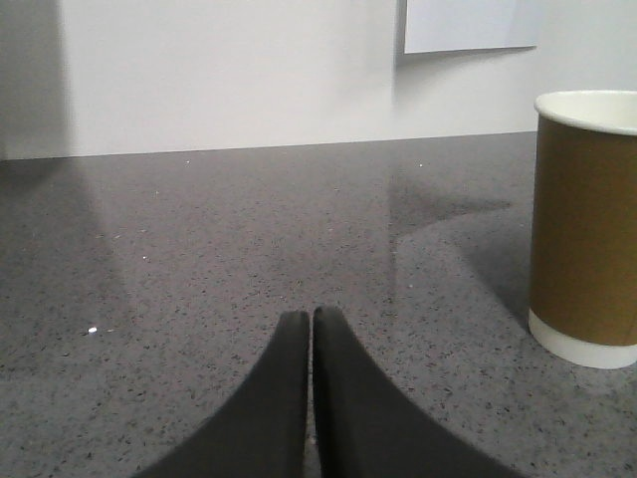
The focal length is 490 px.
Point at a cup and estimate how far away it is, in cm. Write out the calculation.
Position in the image: (586, 229)
Endpoints: (582, 91), (582, 364)
Apparent span = 364 - 91 = 273 px
True span ≈ 14.3 cm
Depth = focal length × true span / apparent span = 490 × 14.3 / 273 = 25.7 cm
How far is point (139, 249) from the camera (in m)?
0.39
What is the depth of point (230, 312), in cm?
30.4
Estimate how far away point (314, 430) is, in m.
0.21
